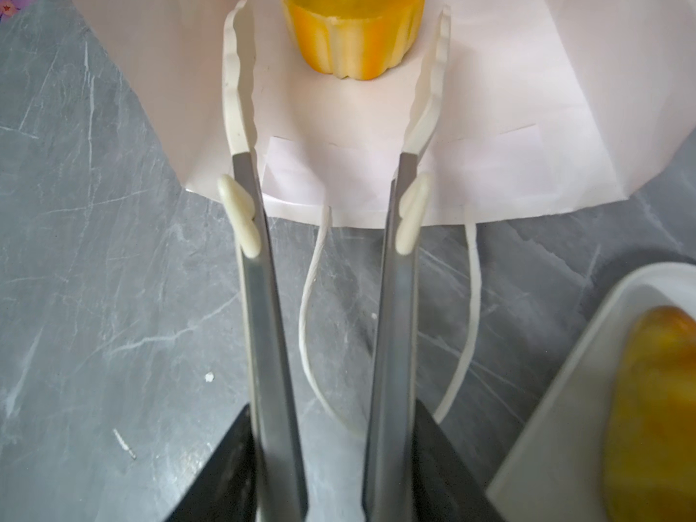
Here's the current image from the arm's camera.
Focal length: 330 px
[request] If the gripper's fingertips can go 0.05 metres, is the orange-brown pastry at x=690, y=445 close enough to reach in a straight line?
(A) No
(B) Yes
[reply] A
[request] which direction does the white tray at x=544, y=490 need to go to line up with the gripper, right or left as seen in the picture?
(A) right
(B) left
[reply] B
